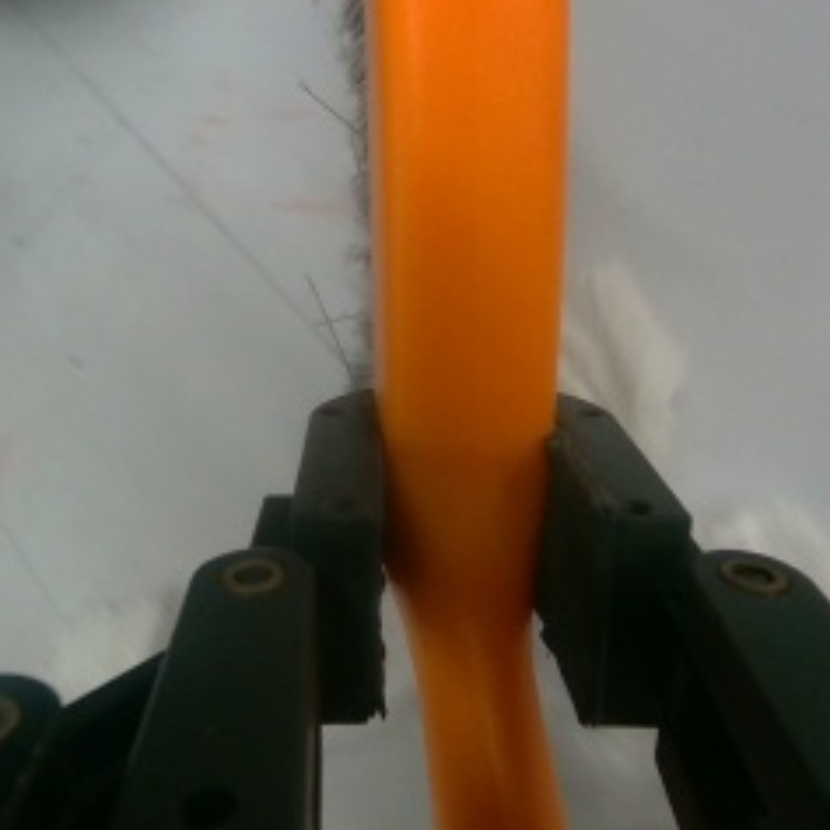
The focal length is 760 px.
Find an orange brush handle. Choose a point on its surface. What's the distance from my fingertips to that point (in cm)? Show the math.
Where the fingertips would meet: at (447, 456), depth ≈ 11.2 cm
Orange brush handle: at (467, 50), depth ≈ 8.2 cm
Ahead = object depth - fingertip depth = 8.2 - 11.2 = -3.0 cm
Right of the fingertips ≈ 0.0 cm
Down from the fingertips ≈ -4.6 cm
Total distance = sqrt(ahead^2 + right^2 + down^2) = sqrt((-3.0)^2 + 0.0^2 + (-4.6)^2) = 5.5 cm
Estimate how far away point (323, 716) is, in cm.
8.1
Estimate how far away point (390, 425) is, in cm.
9.5
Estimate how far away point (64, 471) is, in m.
0.186
